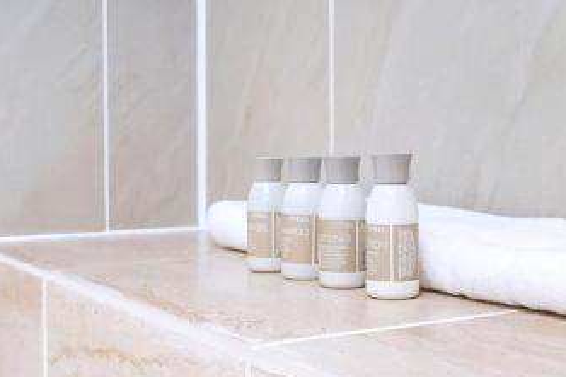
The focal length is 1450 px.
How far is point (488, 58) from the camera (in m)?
1.143
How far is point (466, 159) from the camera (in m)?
1.174
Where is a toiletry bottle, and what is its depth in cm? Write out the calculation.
Position in the image: (391, 231)
Edges: (391, 154), (392, 299)
Apparent size = √((392 − 391)² + (299 − 154)²) = 145 px
Physical size ≈ 9.9 cm
Depth = focal length × physical size ÷ apparent size = 1450 × 9.9 ÷ 145 = 99.0 cm
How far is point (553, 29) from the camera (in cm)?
108.2
